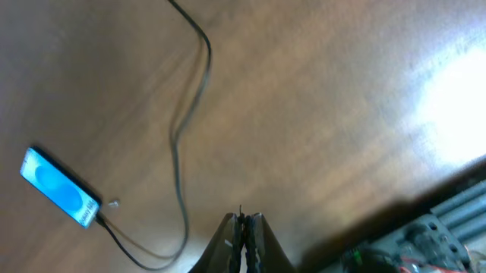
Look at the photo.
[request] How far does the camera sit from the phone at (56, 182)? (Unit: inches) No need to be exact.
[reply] Around 17 inches.
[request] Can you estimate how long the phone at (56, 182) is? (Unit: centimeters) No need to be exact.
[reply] Around 16 centimeters.
